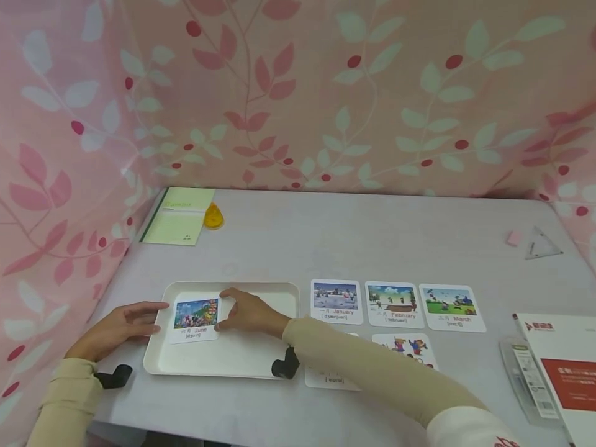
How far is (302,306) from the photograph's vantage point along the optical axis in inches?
22.71

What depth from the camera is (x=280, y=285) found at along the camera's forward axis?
1.932 feet

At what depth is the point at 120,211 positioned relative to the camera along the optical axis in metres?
0.585

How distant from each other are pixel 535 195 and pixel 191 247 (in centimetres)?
84.2

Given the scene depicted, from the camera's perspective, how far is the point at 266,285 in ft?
1.924

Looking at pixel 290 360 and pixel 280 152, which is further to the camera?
pixel 280 152

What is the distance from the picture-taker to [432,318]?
0.569 metres

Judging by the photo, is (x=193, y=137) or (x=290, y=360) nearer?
(x=290, y=360)

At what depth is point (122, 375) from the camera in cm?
45.8

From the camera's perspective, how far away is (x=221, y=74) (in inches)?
21.12

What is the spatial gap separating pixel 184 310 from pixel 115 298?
0.512 ft

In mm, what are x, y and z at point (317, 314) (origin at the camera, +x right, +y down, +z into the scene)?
(36, 196, 569)

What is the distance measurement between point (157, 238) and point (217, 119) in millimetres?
345

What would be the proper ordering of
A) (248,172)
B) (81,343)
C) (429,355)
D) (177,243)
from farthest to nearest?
1. (248,172)
2. (177,243)
3. (429,355)
4. (81,343)

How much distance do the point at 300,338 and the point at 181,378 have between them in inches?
9.71

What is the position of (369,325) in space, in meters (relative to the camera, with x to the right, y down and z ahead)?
(0.133, 0.213, 0.559)

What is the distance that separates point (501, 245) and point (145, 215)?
0.839 metres

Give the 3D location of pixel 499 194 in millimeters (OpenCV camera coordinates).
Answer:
(498, -81, 772)

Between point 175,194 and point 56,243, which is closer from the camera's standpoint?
point 56,243

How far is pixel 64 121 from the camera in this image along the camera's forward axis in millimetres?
416

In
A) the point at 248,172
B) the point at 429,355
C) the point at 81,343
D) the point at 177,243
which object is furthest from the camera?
the point at 248,172

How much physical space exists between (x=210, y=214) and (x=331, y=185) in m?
0.329

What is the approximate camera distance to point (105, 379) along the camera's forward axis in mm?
426
